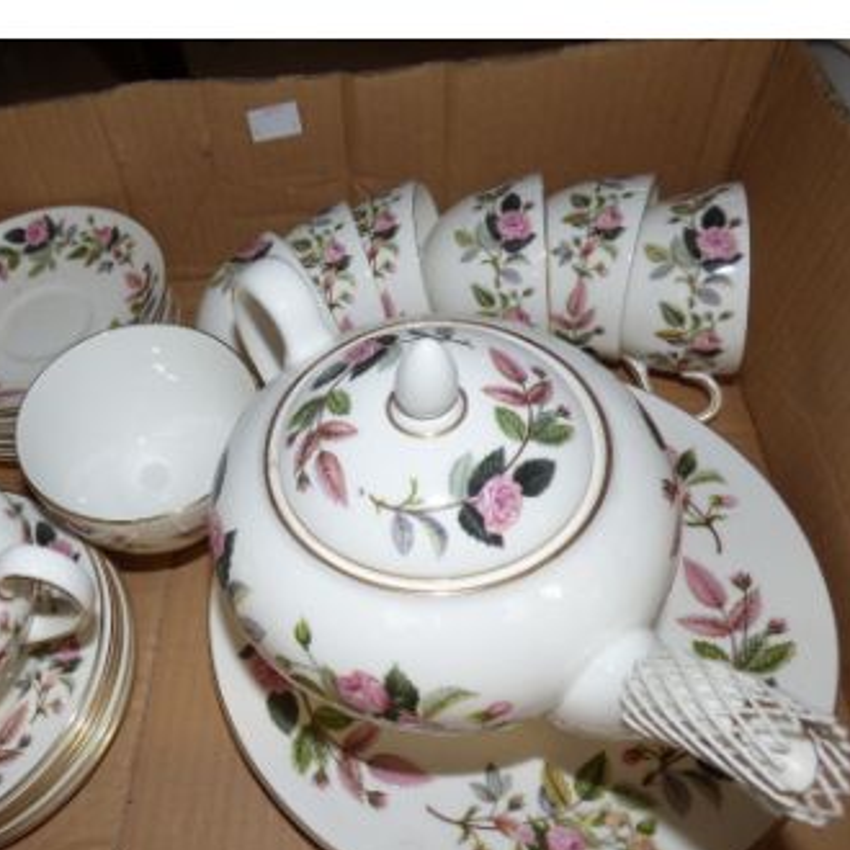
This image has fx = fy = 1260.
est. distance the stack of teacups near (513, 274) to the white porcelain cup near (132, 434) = 176 mm
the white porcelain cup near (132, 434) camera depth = 544 mm
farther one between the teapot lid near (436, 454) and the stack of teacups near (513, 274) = the stack of teacups
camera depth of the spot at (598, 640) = 333 mm
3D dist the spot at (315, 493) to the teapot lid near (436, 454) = 35 mm
